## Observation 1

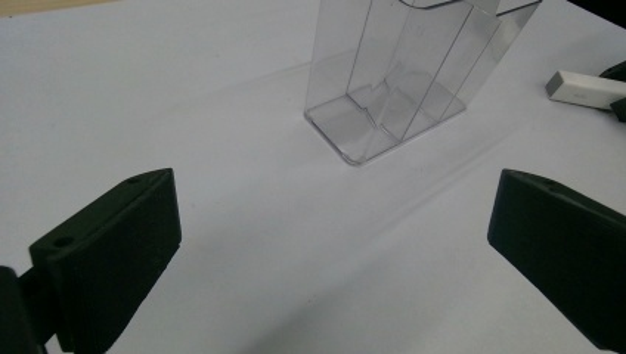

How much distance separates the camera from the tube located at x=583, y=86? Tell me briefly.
The tube located at x=583, y=86 sits 271 millimeters from the camera.
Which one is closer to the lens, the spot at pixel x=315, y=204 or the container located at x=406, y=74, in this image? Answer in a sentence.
Weighing the spot at pixel x=315, y=204 against the container located at x=406, y=74 for camera distance, the nearer is the container located at x=406, y=74.
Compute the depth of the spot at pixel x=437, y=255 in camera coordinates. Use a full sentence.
The distance from the camera to the spot at pixel x=437, y=255 comes out to 177 millimeters.
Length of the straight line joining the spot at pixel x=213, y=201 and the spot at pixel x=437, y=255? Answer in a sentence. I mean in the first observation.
The segment joining the spot at pixel x=213, y=201 and the spot at pixel x=437, y=255 has a length of 127 millimeters.
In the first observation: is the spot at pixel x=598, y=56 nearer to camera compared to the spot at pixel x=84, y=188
No
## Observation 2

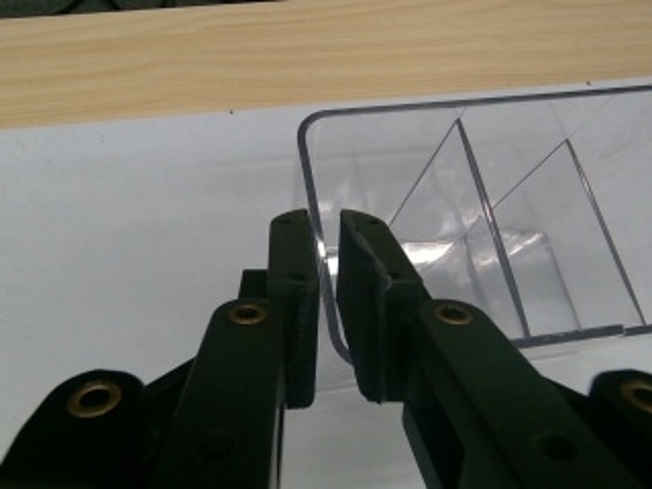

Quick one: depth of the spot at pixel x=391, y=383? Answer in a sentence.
Looking through the camera, the spot at pixel x=391, y=383 is about 83 millimeters away.
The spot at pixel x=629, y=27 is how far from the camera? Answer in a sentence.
The z-distance from the camera to the spot at pixel x=629, y=27 is 304 millimeters.
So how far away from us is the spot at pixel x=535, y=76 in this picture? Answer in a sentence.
The spot at pixel x=535, y=76 lies at roughly 280 millimeters from the camera.
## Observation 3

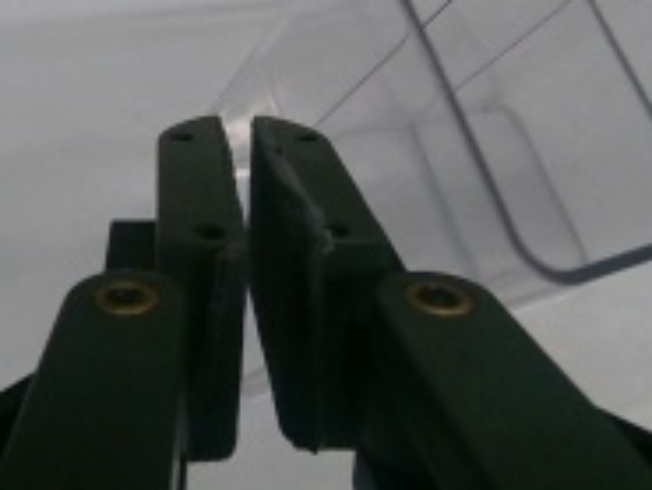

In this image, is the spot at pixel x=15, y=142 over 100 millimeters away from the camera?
Yes
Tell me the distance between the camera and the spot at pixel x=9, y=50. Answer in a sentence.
The image puts the spot at pixel x=9, y=50 at a depth of 181 millimeters.
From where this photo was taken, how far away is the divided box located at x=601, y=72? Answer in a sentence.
The divided box located at x=601, y=72 appears at a camera distance of 205 millimeters.
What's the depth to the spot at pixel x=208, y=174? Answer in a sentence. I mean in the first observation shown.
The range from the camera to the spot at pixel x=208, y=174 is 186 millimeters.
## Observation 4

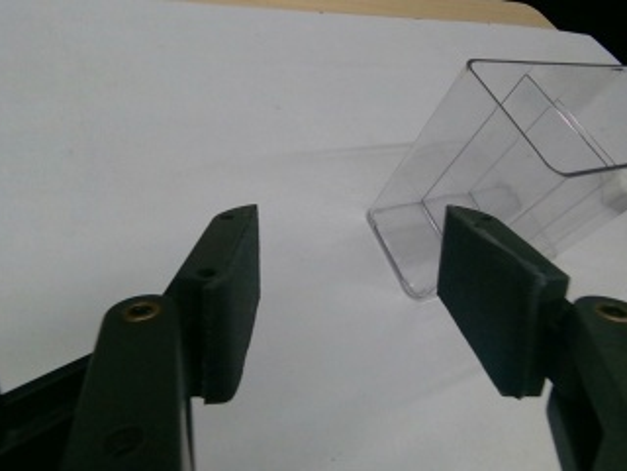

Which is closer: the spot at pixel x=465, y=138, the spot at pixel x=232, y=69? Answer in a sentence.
Of the spot at pixel x=465, y=138 and the spot at pixel x=232, y=69, the shallower in depth is the spot at pixel x=465, y=138.
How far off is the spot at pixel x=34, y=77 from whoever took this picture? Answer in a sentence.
In camera coordinates, the spot at pixel x=34, y=77 has a depth of 223 millimeters.
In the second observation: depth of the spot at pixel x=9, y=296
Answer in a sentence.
The spot at pixel x=9, y=296 lies at roughly 180 millimeters from the camera.
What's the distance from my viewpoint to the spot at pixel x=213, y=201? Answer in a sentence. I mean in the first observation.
The distance from the camera to the spot at pixel x=213, y=201 is 176 millimeters.
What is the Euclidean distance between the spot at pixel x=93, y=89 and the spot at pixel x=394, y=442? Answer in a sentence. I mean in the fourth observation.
From the spot at pixel x=93, y=89 to the spot at pixel x=394, y=442 it is 232 millimeters.
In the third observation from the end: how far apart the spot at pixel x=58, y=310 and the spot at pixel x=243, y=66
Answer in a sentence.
The actual distance between the spot at pixel x=58, y=310 and the spot at pixel x=243, y=66 is close to 168 millimeters.
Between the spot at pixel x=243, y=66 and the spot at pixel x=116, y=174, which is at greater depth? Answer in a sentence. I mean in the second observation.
In terms of distance to the camera, between the spot at pixel x=243, y=66 and the spot at pixel x=116, y=174 the larger belongs to the spot at pixel x=243, y=66.
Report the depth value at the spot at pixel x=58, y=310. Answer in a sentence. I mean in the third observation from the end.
The spot at pixel x=58, y=310 has a depth from the camera of 180 millimeters.
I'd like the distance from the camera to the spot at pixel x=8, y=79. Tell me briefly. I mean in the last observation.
The spot at pixel x=8, y=79 sits 218 millimeters from the camera.
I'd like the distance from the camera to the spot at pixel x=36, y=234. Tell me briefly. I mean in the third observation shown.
The depth of the spot at pixel x=36, y=234 is 172 millimeters.
